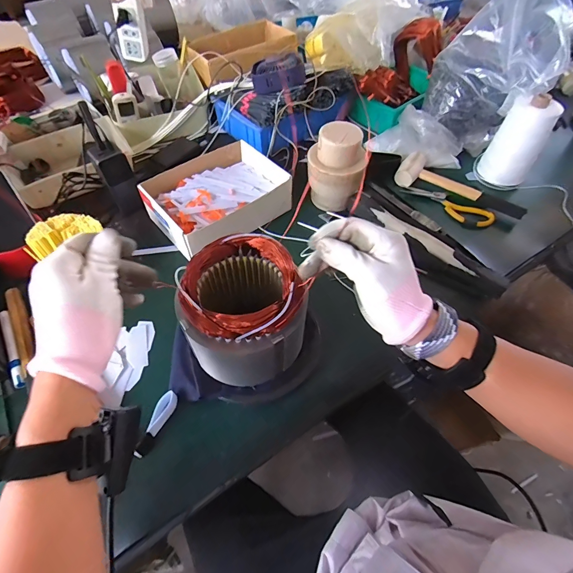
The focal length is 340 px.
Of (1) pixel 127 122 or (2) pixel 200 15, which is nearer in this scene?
(1) pixel 127 122

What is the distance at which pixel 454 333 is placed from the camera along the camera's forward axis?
0.33m

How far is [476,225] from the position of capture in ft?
2.24

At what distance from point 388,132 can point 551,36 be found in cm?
43.8

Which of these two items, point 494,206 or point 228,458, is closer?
point 228,458

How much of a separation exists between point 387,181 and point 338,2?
0.64 meters

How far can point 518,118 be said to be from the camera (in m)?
0.69

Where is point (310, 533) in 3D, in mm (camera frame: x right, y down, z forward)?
(40, 406, 561)

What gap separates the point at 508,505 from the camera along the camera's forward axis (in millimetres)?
1089

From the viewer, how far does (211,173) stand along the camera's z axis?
694 mm

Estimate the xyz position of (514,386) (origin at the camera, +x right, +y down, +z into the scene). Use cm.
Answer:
(22.7, 10.0, 33.9)

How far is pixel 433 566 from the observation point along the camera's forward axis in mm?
305

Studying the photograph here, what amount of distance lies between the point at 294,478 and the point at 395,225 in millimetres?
858

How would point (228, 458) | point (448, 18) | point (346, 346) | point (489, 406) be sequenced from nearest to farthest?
point (489, 406) → point (228, 458) → point (346, 346) → point (448, 18)

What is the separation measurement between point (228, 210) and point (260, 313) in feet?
1.13

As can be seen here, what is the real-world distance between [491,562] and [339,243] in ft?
0.94

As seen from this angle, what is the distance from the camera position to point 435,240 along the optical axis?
61.9 centimetres

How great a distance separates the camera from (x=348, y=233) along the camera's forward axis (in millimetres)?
321

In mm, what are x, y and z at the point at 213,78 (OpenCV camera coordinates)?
(-182, -515, 835)

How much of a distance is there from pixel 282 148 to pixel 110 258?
0.64m

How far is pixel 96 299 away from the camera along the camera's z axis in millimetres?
275

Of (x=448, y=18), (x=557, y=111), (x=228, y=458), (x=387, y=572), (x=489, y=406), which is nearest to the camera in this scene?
(x=387, y=572)

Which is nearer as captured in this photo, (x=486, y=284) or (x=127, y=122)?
(x=486, y=284)
